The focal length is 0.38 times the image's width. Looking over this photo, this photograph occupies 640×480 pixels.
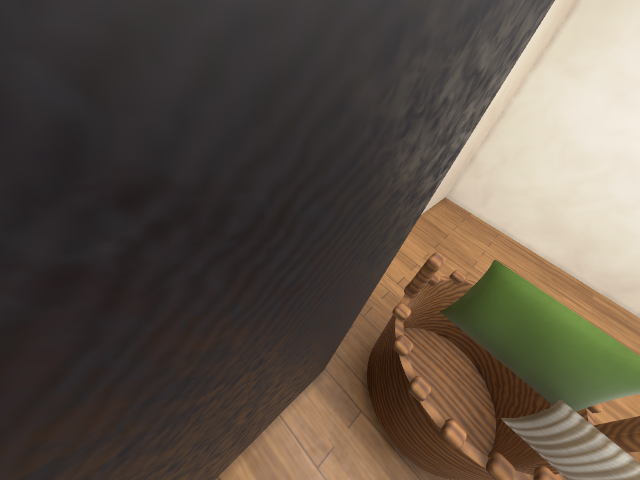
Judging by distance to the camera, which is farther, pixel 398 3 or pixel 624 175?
pixel 624 175

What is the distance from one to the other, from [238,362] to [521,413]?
6.152 feet

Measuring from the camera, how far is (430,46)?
272 millimetres

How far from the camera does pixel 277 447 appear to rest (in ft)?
4.707

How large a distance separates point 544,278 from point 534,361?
229.2 cm

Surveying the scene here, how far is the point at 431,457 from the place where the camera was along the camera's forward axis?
4.133 ft

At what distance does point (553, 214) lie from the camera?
2.925 meters

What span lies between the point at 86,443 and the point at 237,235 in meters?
0.286

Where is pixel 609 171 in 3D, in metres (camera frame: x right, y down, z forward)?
(2.753, -0.651, 2.497)

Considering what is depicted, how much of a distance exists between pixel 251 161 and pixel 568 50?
3571mm

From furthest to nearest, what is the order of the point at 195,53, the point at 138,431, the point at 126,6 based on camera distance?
the point at 138,431 > the point at 195,53 > the point at 126,6

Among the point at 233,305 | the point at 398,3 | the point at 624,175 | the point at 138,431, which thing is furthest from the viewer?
the point at 624,175

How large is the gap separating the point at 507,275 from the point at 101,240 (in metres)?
1.396

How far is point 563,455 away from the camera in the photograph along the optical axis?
86.9 cm

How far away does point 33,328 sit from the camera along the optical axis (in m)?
0.161

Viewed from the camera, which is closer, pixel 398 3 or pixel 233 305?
pixel 398 3

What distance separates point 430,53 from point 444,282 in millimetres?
1596

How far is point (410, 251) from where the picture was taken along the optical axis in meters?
2.762

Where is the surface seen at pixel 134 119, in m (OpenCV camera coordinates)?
(-0.092, -0.060, 0.131)

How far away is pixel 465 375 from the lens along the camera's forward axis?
6.058ft

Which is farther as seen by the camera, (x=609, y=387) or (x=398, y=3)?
(x=609, y=387)

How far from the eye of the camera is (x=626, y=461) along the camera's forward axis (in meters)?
0.754

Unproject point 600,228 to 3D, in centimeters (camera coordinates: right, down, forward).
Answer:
(288.6, -11.8, 270.1)
